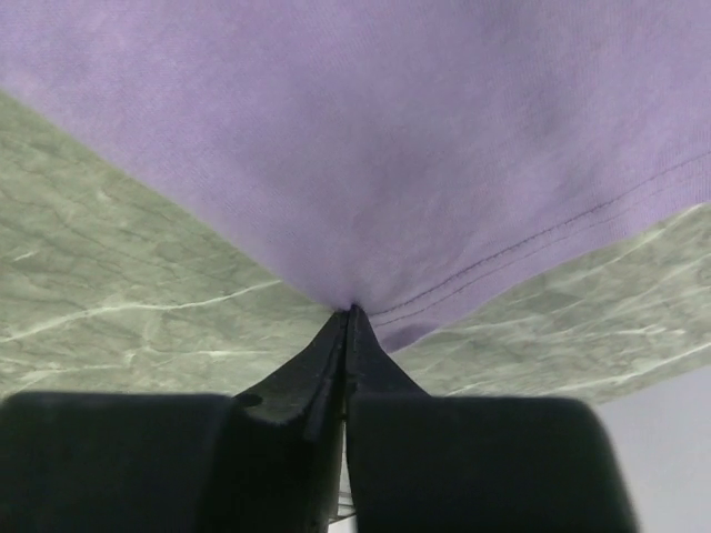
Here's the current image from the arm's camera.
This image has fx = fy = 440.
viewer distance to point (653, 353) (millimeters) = 219
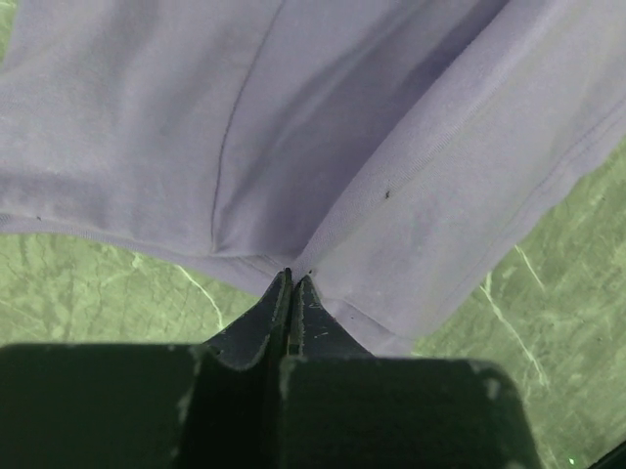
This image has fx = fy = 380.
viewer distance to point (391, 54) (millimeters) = 162
